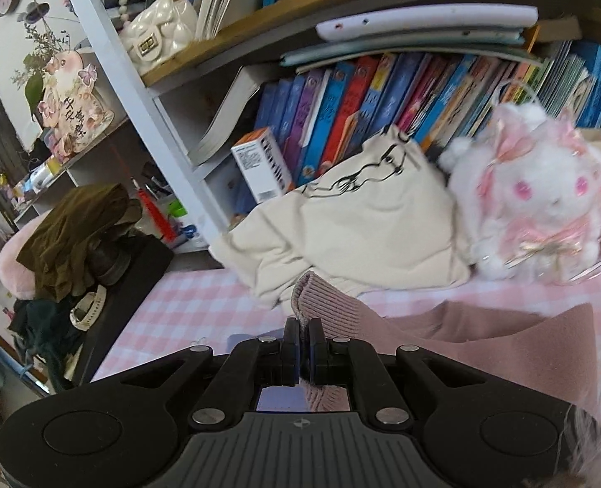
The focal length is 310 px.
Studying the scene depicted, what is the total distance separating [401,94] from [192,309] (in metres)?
0.426

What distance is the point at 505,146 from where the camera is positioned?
0.223 meters

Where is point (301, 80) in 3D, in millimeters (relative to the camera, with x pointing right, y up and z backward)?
(1, 214, -369)

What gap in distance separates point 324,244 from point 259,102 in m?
0.222

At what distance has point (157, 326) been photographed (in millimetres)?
459

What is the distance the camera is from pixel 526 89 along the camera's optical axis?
0.265 metres

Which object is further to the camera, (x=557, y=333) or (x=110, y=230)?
(x=110, y=230)

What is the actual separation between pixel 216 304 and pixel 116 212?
30.1 cm

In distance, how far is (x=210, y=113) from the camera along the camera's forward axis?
503 millimetres

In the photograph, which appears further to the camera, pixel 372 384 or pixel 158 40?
pixel 158 40

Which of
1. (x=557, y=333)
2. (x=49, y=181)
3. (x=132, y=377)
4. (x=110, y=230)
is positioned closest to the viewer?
(x=132, y=377)

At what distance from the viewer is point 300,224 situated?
38.5 cm

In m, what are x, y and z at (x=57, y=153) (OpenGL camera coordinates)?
(-0.594, 0.226, -0.570)

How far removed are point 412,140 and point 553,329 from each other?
268mm

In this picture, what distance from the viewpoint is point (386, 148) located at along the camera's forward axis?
35.3 centimetres

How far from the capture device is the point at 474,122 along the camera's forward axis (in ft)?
1.043

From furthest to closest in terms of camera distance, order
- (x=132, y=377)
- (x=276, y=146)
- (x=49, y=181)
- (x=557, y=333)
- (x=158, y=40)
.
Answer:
(x=49, y=181)
(x=276, y=146)
(x=158, y=40)
(x=557, y=333)
(x=132, y=377)

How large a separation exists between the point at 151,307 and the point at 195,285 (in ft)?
0.320

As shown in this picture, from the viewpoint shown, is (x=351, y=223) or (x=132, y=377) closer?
(x=132, y=377)

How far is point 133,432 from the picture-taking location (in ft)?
0.150

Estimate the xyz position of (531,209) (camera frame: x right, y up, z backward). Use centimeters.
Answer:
(20.6, 3.3, -22.2)

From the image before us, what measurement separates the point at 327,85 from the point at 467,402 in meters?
0.381

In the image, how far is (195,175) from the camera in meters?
0.424
